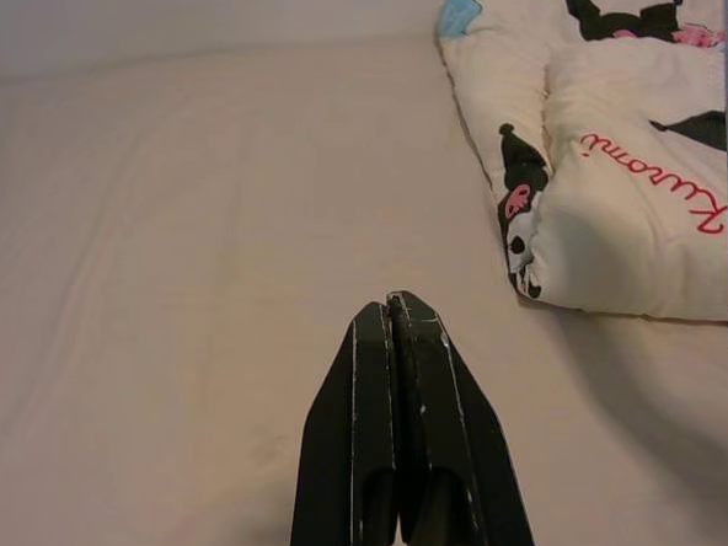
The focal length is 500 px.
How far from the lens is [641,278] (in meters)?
0.44

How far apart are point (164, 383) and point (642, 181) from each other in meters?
0.46

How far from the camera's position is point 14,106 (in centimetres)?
82.2

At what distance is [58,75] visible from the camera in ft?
2.84

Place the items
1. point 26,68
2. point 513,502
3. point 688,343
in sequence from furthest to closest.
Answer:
point 26,68
point 688,343
point 513,502

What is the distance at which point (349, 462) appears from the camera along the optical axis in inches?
2.68

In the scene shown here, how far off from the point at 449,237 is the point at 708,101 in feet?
1.02

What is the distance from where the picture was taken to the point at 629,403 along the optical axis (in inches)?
16.99

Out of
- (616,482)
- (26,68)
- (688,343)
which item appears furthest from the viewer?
(26,68)

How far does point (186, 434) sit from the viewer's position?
1.356 feet

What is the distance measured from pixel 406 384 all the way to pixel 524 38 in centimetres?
77.0

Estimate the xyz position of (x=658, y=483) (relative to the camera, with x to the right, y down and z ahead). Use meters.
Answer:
(0.227, 0.163, 0.394)

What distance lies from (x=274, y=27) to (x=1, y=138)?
468mm

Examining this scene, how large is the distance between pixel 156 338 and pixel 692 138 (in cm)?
55.9

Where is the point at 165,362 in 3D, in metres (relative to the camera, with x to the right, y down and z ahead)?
(-0.181, 0.081, 0.458)

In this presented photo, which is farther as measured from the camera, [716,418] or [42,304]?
[42,304]

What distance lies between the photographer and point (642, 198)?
445 mm

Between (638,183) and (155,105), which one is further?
(155,105)

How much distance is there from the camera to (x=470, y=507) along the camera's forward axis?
0.06 meters

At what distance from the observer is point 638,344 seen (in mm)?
466

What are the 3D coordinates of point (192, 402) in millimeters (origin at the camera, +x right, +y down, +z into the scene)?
(-147, 111, 431)

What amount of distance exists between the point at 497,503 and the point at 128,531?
396 millimetres

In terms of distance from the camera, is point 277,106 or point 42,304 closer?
point 42,304
